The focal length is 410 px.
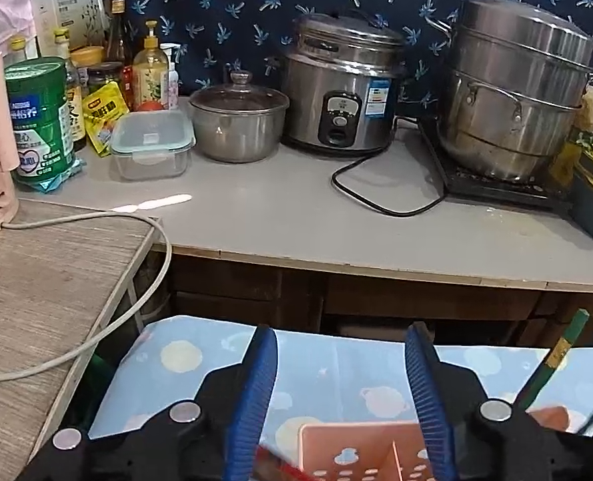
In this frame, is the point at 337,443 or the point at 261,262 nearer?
the point at 337,443

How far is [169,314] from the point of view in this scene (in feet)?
2.48

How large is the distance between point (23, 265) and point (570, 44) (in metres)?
0.87

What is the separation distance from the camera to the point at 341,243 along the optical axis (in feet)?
1.85

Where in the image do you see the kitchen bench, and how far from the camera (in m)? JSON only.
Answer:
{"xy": [338, 220], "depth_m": 0.610}

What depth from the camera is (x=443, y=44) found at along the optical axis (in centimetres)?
88.4

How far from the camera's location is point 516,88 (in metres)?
0.58

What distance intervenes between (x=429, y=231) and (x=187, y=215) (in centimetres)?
36.6

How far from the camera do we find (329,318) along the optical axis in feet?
2.53

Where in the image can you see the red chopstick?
(295,474)

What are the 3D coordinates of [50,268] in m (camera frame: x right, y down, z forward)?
(-0.294, 0.035, 0.424)

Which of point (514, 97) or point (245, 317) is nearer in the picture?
point (514, 97)

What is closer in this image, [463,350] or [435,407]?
[435,407]

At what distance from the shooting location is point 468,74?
62.8 centimetres

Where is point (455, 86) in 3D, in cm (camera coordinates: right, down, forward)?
(28.4, -28.0, 66.7)

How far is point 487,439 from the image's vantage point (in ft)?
0.22

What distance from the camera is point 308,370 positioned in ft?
1.40

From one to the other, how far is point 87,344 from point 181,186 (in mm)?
369

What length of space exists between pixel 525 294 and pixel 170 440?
2.540ft
